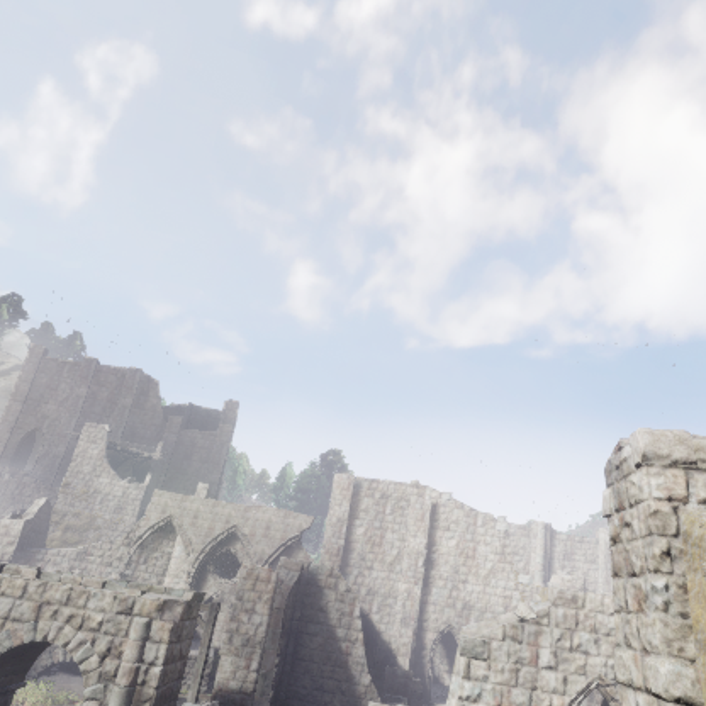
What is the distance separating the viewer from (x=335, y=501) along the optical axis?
34.3 meters

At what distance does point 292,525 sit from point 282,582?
1233 centimetres

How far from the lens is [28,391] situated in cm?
5401

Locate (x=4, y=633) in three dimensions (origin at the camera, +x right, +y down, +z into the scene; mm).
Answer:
(-8799, 7229, 14166)

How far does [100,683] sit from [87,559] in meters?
21.8

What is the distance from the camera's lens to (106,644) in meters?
14.0

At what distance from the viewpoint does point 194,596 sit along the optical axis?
603 inches

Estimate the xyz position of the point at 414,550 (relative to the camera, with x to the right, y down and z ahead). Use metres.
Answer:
(3.84, 12.17, 32.33)

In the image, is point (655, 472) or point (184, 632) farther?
point (184, 632)

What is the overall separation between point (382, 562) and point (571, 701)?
837 inches

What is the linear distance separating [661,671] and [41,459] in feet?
189

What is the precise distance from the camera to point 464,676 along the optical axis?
12.8 meters

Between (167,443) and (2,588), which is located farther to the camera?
(167,443)

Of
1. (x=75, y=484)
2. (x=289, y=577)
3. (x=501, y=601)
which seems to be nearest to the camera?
(x=289, y=577)

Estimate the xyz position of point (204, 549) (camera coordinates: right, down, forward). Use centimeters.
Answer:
(-898, 1223, 3354)

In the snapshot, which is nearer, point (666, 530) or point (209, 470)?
point (666, 530)

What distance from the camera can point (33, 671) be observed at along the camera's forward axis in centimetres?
2413

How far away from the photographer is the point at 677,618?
4861 mm

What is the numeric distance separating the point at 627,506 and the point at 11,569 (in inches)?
625

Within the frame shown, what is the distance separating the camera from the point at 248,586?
18438 mm

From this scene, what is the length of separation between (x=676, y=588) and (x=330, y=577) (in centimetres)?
2040

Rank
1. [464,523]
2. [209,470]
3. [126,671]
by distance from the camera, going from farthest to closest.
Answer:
[209,470] → [464,523] → [126,671]

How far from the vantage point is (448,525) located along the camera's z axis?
1305 inches
